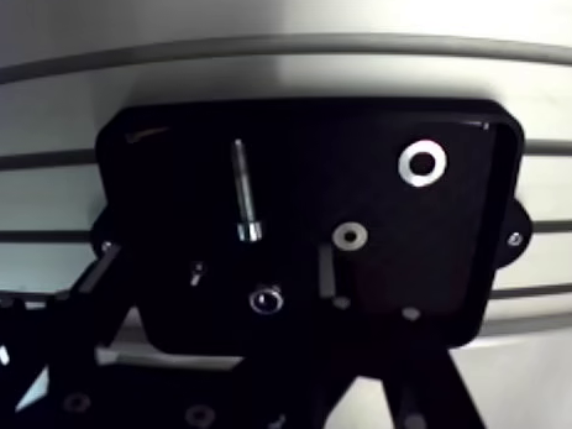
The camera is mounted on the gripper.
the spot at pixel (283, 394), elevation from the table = 5.9 in.
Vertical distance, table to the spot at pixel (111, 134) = 0.6 in.
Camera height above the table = 8.2 in.
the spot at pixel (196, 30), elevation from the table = 0.0 in.
